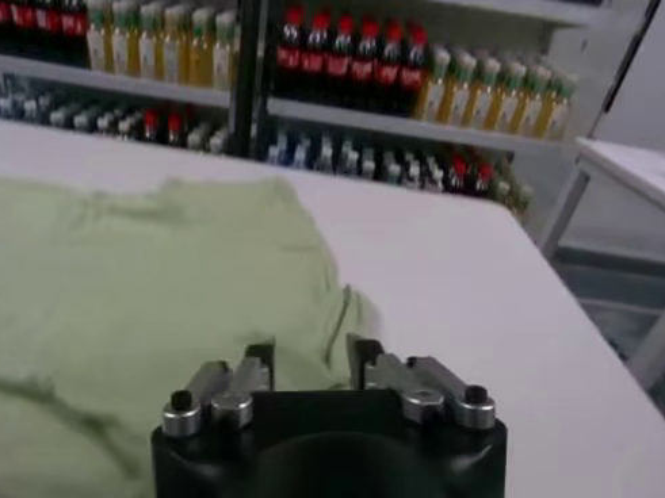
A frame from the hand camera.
Verify: point (565, 458) has smaller depth from the camera than point (474, 324).
=> yep
Report the depth value at point (218, 190). Tell me briefly.
=> Point (218, 190) sits about 57.1 cm away.
Need to know if point (293, 324) is further from the camera than point (519, 110).
=> nope
How far back from the lens is the shirt at (68, 298)? Tell me briefly.
=> Close to 35.7 cm.
Estimate the distance between the camera and point (178, 111). Tell me briefly.
=> Roughly 143.7 cm.
How far does the camera sit from point (641, 173)? Tell me briefly.
=> 102.7 cm or so.
